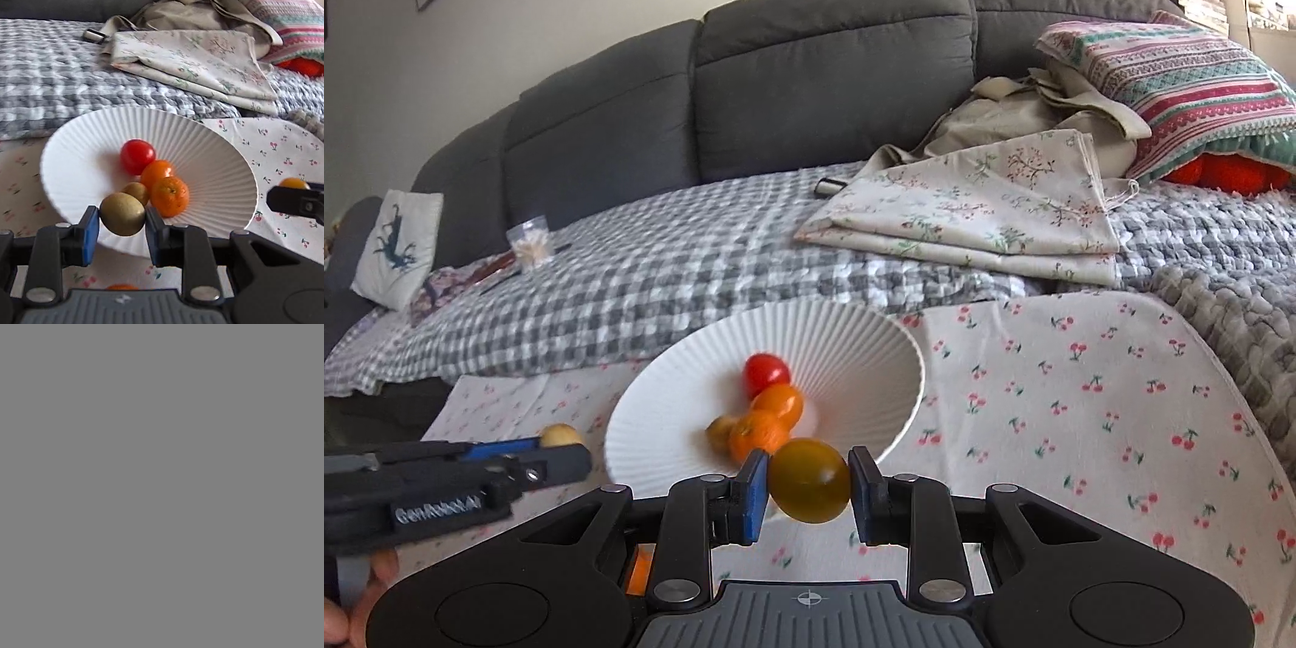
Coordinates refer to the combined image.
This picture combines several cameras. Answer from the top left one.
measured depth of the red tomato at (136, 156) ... 29.6 centimeters
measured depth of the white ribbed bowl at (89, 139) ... 31.5 centimeters
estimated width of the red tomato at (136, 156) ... 3.9 centimeters
